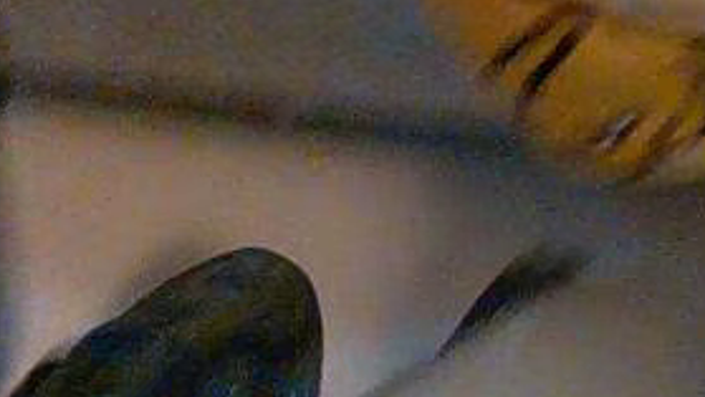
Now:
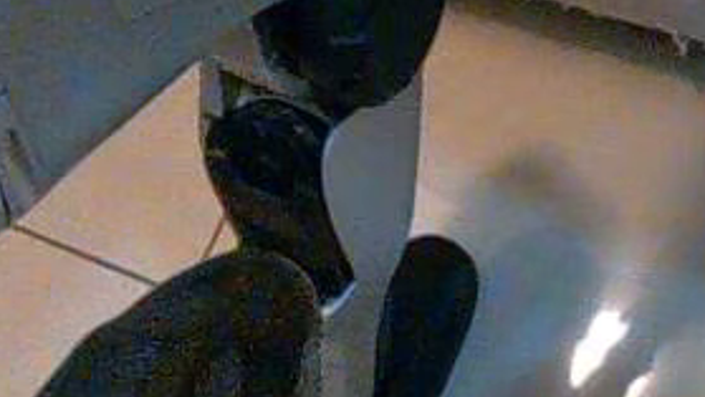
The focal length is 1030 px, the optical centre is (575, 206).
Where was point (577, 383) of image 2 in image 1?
out of view
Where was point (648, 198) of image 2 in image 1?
hidden
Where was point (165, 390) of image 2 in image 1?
on the gripper
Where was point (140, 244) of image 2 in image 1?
out of view
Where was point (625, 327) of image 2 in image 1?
out of view
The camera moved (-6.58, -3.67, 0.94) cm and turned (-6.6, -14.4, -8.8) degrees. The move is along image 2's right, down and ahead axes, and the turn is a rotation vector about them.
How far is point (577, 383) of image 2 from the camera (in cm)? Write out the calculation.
Same point in image 1: out of view, so can't triangulate
Depth by eye ≈ 63.8 cm
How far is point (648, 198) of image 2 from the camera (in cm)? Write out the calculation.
Same point in image 1: hidden, so can't triangulate
Depth by eye ≈ 66.3 cm
